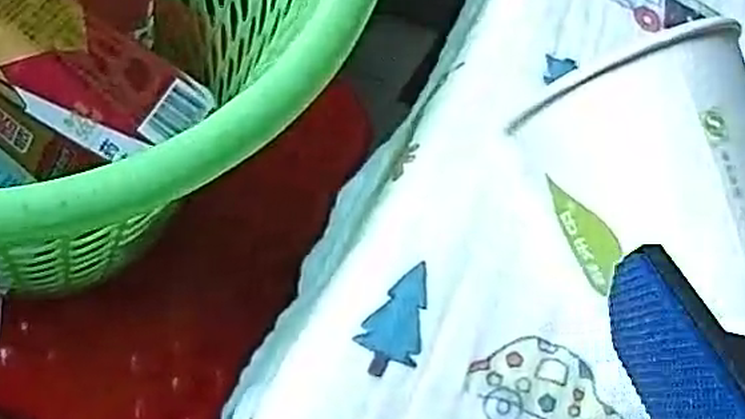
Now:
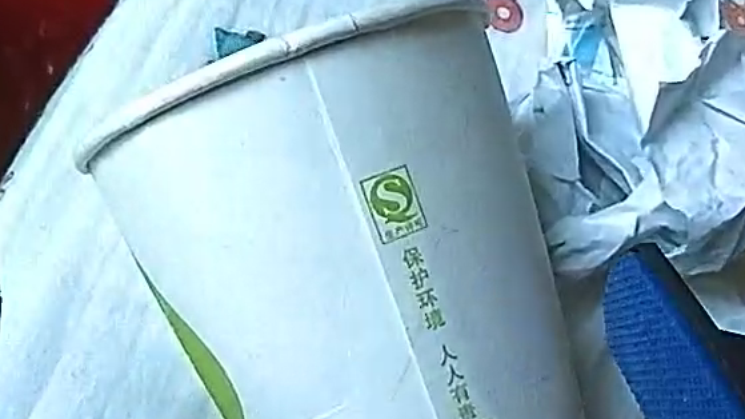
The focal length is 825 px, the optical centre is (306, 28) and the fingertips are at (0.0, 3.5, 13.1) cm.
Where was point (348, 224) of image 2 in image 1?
[695, 138]
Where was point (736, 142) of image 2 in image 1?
out of view
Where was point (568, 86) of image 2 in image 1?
out of view
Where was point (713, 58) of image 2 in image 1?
out of view
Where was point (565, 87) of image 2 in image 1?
out of view
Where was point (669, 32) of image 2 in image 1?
out of view
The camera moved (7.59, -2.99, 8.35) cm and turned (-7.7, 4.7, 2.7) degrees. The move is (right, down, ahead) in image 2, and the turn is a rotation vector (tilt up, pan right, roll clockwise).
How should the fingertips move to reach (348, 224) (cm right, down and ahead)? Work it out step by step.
In image 1: (695, 138)
Lens distortion: too large to triangulate
Depth by eye ≈ 10.9 cm
Right of the camera = (x - centre x) × depth / focal length = (348 - 306) × 10.9 / 825 = 0.6 cm
Down from the camera = (y - centre y) × depth / focal length = (224 - 28) × 10.9 / 825 = 2.6 cm
From the fingertips = (right, down, depth) - fingertips = (0.6, 2.6, 10.9) - (0.0, 3.5, 13.1) = (0.6, -0.9, -2.2) cm
Between the fingers? maybe
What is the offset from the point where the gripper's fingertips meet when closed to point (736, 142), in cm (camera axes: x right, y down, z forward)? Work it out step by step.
In image 1: out of view, so can't triangulate
Depth by eye ≈ 13.8 cm
Right of the camera ≈ 8.0 cm
Down from the camera ≈ 2.1 cm
From the fingertips = (right, down, depth) - fingertips = (8.0, 2.1, 13.8) - (0.0, 3.5, 13.1) = (8.0, -1.4, 0.7) cm
Between the fingers? no
